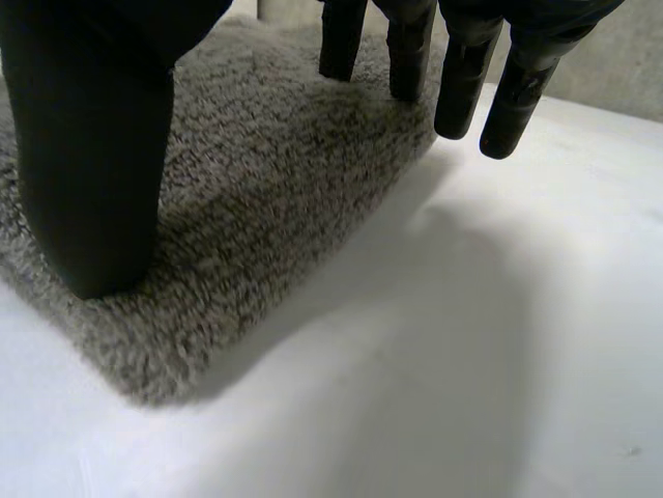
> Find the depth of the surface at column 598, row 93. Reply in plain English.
In camera coordinates, the surface at column 598, row 93 has a depth of 504 mm.
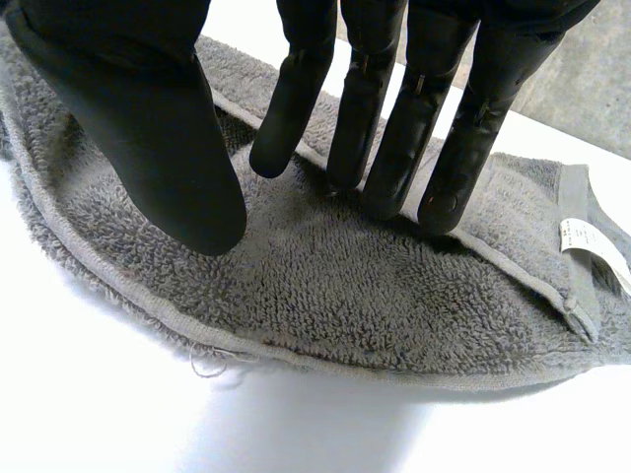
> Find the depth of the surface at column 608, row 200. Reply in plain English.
In camera coordinates, the surface at column 608, row 200 has a depth of 431 mm.
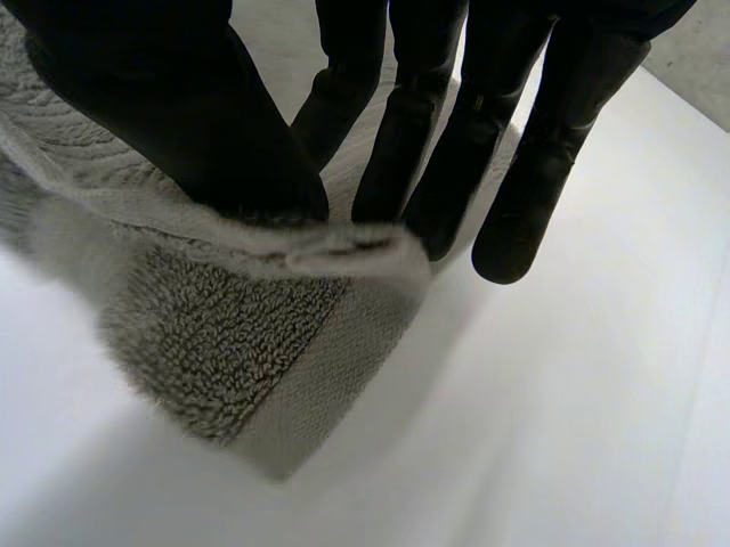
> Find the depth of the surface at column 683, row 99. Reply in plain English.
In camera coordinates, the surface at column 683, row 99 has a depth of 525 mm.
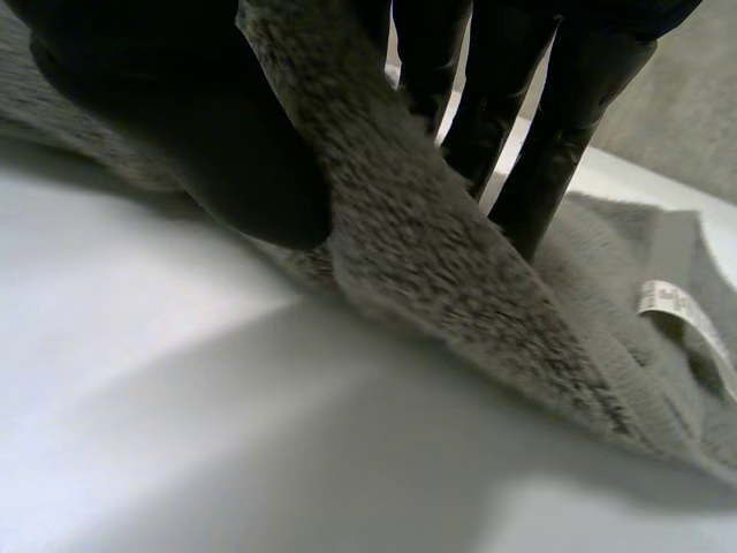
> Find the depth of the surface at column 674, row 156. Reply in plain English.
In camera coordinates, the surface at column 674, row 156 has a depth of 548 mm.
